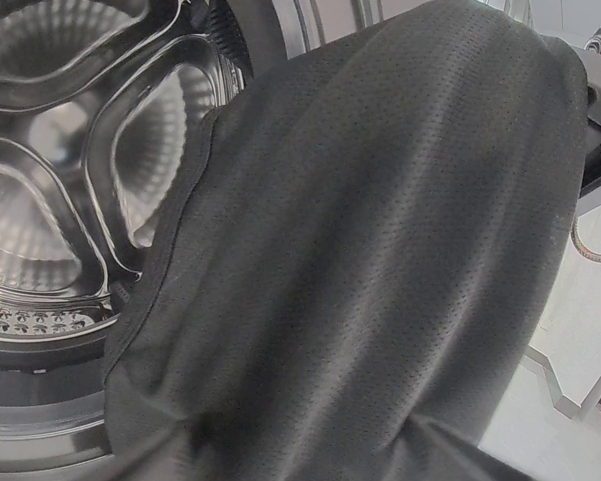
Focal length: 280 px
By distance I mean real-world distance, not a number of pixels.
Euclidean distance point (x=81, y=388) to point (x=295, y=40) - 10.3 inches
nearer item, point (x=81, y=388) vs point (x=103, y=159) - point (x=81, y=388)
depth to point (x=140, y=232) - 16.2 inches
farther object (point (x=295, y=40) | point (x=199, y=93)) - point (x=199, y=93)
